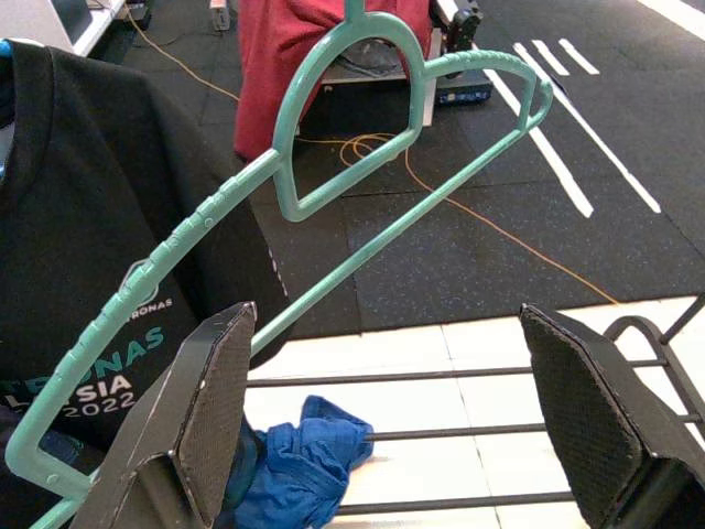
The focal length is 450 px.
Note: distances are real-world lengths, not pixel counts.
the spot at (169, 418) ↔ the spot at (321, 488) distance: 67.1 cm
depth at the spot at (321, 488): 66.3 cm
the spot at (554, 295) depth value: 100.1 cm
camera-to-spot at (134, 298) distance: 13.4 cm
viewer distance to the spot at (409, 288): 102.2 cm
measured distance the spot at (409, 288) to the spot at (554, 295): 32.6 cm
